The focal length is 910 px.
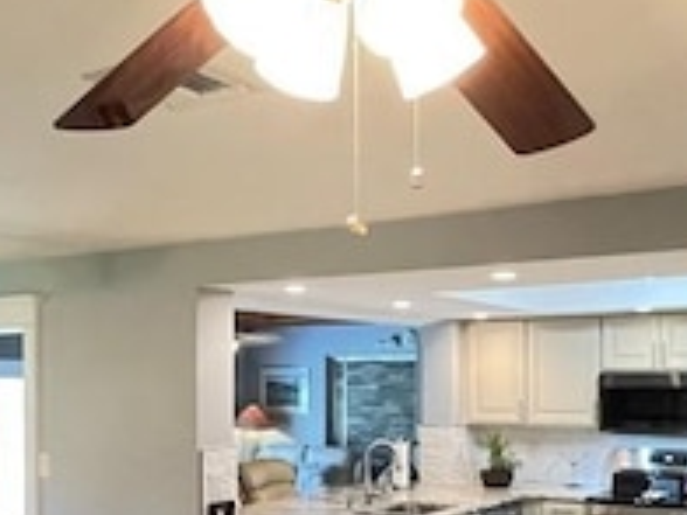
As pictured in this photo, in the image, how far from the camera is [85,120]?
55.8 inches

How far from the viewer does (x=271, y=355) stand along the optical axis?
27.1 ft

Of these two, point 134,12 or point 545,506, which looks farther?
point 545,506

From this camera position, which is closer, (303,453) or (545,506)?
(545,506)

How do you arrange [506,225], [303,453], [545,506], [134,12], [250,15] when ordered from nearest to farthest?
[250,15] < [134,12] < [506,225] < [545,506] < [303,453]

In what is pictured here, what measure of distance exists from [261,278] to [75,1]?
240cm

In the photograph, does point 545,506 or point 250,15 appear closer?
point 250,15

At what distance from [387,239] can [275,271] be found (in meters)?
0.55

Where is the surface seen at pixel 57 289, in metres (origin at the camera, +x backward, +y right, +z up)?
(-4.66, -1.46, -0.19)

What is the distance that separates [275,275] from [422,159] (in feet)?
4.44

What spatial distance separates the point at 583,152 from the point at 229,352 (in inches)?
88.4

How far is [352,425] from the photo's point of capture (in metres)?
7.64

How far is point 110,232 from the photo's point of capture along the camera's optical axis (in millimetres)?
4007

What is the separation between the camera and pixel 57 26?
1.75 m

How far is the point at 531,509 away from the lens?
556 centimetres

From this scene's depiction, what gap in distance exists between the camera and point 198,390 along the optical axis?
13.5ft

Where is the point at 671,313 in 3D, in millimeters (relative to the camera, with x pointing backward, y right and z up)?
(-5605, 2024, -375)

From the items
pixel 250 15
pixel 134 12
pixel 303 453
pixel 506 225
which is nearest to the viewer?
pixel 250 15

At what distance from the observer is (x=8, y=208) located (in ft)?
11.2

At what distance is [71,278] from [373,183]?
2161mm

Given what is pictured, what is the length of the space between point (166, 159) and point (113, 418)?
6.67 feet

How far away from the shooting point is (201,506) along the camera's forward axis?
159 inches

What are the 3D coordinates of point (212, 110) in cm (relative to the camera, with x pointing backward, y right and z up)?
(-232, -33, 35)
